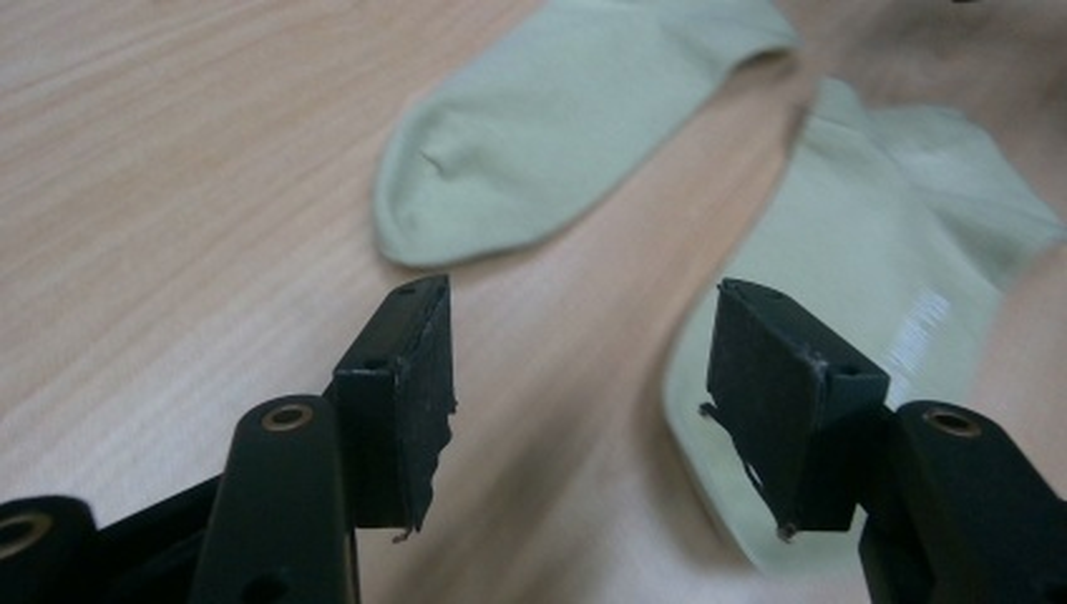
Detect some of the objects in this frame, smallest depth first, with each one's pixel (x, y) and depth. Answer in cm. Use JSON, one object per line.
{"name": "light green sock", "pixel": [904, 230], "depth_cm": 18.6}
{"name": "light green sock", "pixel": [514, 147], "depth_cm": 18.7}

